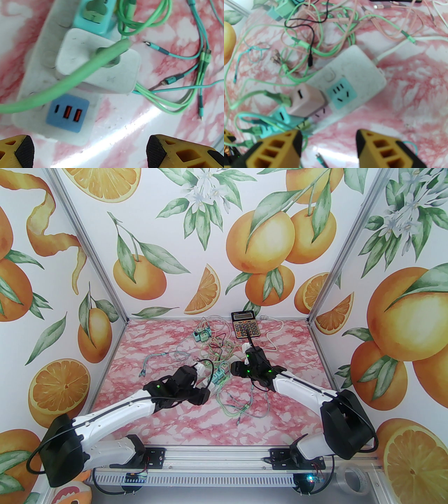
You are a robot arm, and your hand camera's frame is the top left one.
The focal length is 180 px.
### Does the TCP fall short of the white power strip at [36, 70] after 3.6 centimetres along its heading?
A: No
B: Yes
B

### Does the TCP fall short of the white charger at [76, 51] after 6.6 centimetres along its heading?
A: Yes
B: No
B

### Would you say the white power strip at [36, 70] is left or right of the gripper?
A: left
B: right
A

